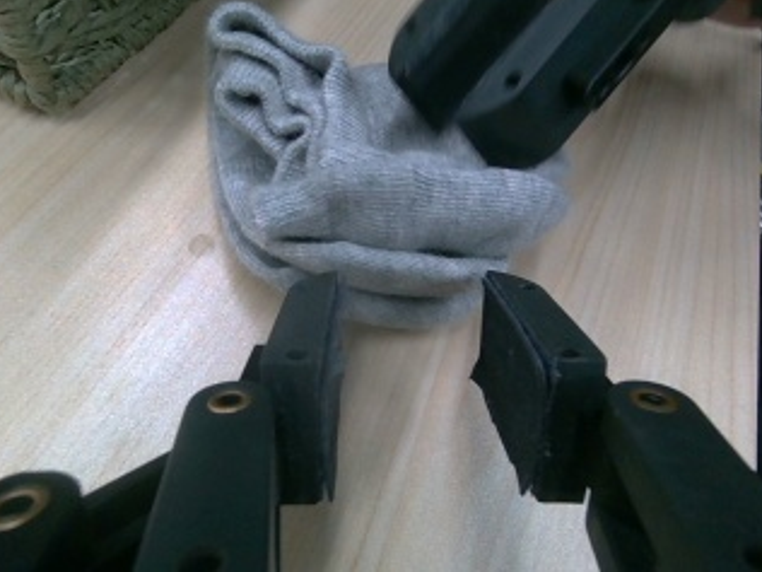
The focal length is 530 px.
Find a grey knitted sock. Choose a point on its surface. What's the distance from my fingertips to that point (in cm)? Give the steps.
Where the fingertips would meet: pixel (407, 317), depth ≈ 11.4 cm
Grey knitted sock: pixel (360, 194), depth ≈ 10.0 cm
Forward = object depth - fingertip depth = 10.0 - 11.4 = -1.4 cm
Right of the fingertips ≈ -1.0 cm
Down from the fingertips ≈ -2.4 cm
Straight-line distance = √(forward² + right² + down²) = √((-1.4)² + (-1.0)² + (-2.4)²) = 3.0 cm
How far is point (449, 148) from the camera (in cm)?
11.0
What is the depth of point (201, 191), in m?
0.134
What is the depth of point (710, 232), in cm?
16.9
